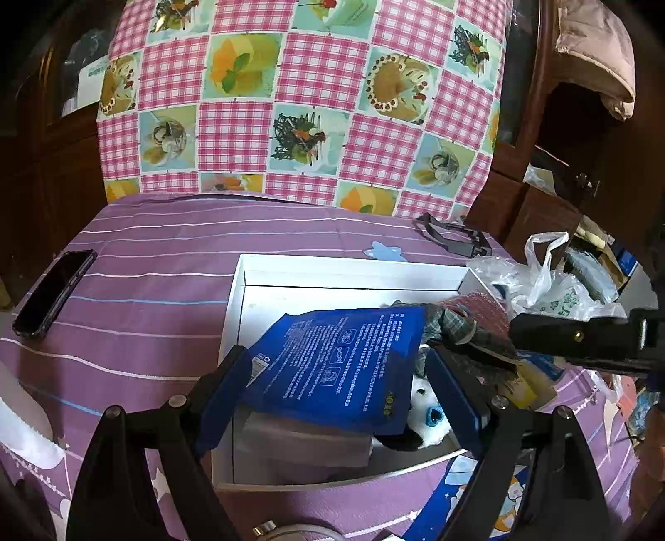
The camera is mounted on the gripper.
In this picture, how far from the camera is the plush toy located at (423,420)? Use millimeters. 126 mm
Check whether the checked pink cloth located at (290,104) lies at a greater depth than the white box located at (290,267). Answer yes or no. yes
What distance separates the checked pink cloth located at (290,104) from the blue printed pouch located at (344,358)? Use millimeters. 367 mm
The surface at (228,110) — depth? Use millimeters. 306 mm
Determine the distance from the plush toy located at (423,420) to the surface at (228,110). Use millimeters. 447 mm
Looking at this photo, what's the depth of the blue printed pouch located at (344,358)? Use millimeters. 134 mm
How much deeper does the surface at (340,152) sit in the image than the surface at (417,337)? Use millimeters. 250 mm
